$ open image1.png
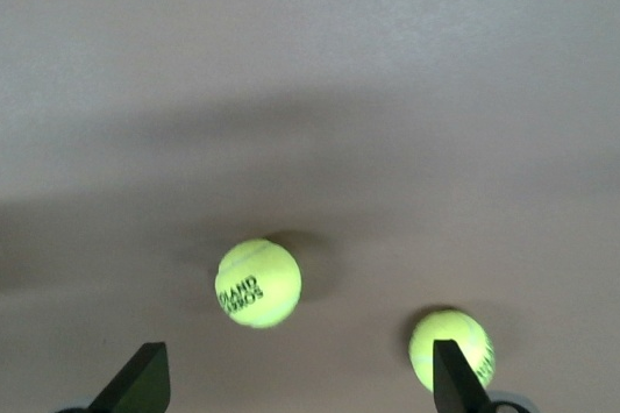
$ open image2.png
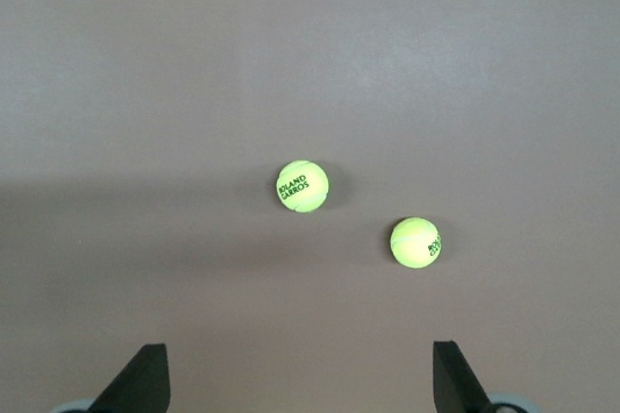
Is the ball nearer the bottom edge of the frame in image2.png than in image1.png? No
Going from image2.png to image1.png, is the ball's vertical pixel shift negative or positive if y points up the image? Negative
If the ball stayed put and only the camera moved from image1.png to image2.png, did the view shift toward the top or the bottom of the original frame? The bottom
